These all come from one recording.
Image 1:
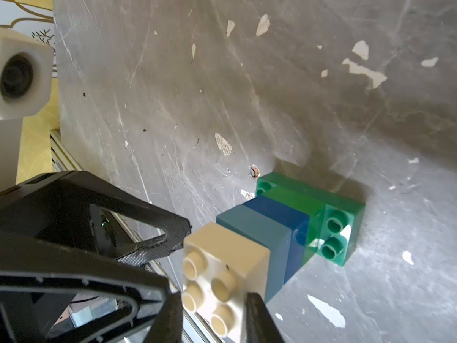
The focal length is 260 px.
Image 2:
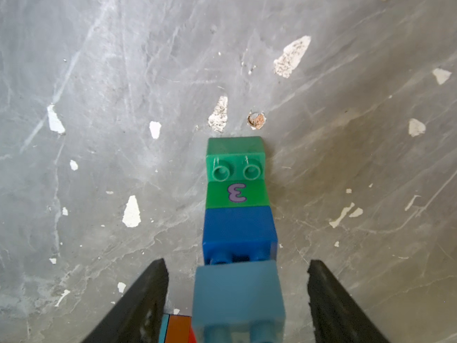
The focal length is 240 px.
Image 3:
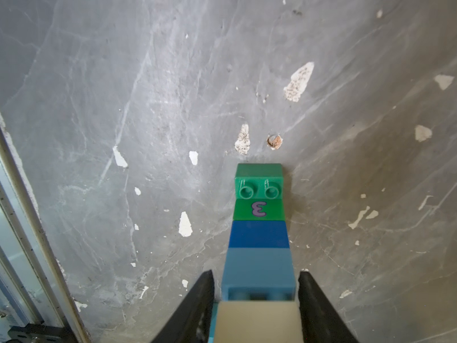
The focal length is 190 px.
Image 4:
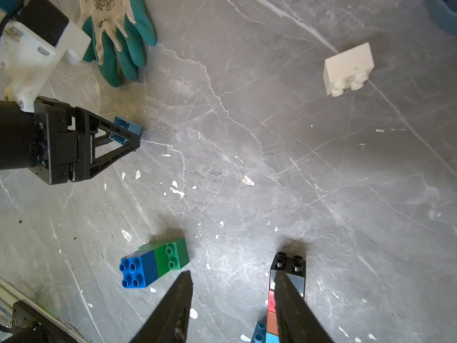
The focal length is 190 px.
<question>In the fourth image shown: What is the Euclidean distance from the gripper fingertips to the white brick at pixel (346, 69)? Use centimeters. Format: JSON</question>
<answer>{"answer_cm": 17}</answer>
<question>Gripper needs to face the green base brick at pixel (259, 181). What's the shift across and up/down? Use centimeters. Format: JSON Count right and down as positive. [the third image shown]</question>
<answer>{"right_cm": 0, "down_cm": -3}</answer>
